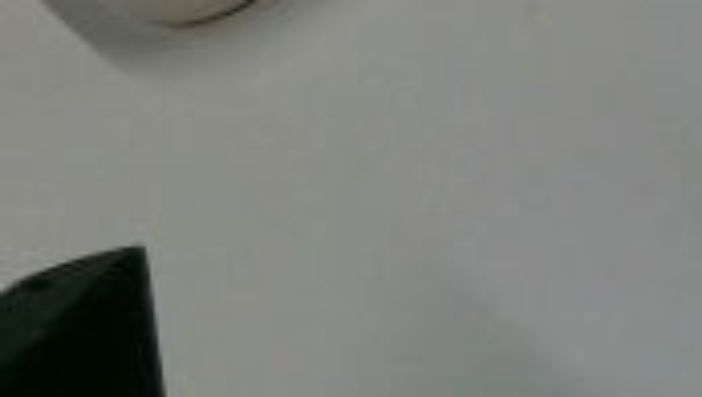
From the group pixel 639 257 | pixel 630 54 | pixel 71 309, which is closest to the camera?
pixel 71 309

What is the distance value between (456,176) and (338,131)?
27 millimetres

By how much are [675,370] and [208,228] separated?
0.09 m

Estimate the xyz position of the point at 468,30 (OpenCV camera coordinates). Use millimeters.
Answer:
(23, -33, 171)

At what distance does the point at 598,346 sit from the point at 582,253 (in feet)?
0.05

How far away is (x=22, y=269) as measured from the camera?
172 millimetres

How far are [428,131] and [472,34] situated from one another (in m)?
0.03

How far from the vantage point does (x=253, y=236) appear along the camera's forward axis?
15.8 centimetres

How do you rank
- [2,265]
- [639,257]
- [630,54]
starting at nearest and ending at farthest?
[639,257], [630,54], [2,265]

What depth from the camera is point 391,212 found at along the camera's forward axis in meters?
0.15

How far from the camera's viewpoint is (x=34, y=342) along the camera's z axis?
2.89 inches

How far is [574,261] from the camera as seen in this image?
0.434ft

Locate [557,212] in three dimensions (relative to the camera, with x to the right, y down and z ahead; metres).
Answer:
(0.033, 0.002, 0.139)

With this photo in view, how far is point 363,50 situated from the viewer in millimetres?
177

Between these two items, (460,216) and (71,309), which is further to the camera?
(460,216)

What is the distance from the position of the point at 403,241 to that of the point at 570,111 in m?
0.04

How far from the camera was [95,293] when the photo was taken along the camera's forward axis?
8.2 centimetres

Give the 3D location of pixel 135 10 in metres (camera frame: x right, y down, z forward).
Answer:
(-0.043, -0.039, 0.194)

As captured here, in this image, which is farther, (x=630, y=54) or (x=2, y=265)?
(x=2, y=265)

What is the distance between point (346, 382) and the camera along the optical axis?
0.13 meters

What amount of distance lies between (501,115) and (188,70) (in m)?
0.07

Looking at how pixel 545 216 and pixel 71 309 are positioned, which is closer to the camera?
pixel 71 309

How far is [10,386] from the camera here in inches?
2.75
